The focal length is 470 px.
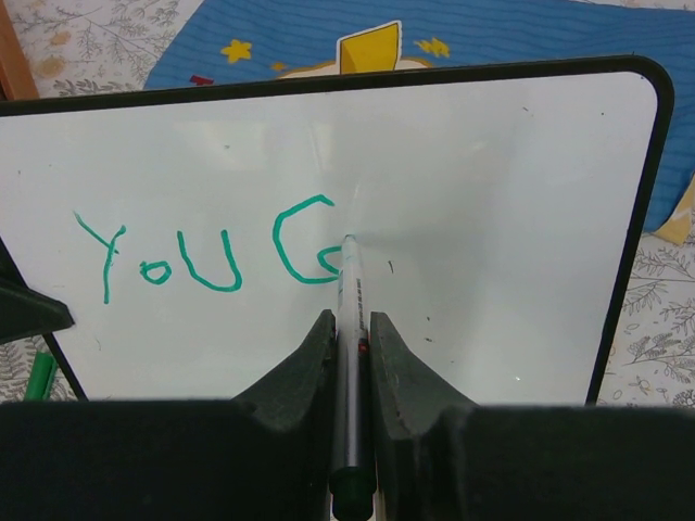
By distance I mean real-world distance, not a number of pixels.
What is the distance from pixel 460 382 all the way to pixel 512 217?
9.8cm

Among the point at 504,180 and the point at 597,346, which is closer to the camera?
the point at 504,180

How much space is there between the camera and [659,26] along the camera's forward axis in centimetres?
38.1

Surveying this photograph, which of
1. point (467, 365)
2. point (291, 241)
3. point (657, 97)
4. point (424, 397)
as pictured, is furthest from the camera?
point (467, 365)

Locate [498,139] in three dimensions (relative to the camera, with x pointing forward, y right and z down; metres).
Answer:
(0.183, 0.060, -0.048)

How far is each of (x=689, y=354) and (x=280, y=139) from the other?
30.7 centimetres

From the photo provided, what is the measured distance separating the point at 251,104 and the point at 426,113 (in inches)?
2.68

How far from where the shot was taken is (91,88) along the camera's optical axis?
456mm

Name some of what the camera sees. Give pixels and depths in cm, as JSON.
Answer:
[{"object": "marker", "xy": [348, 315], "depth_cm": 14.6}]

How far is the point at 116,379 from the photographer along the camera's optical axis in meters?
0.270

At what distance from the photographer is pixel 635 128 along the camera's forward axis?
177 millimetres

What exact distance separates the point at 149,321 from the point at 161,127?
10.5 centimetres

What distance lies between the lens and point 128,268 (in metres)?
0.230

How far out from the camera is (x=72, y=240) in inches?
8.82

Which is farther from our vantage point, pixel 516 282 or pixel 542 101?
pixel 516 282

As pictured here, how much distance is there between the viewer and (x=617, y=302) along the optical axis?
0.216 meters

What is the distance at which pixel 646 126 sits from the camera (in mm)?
176

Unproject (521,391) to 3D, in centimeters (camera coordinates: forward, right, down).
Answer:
(25.0, 9.4, 7.1)
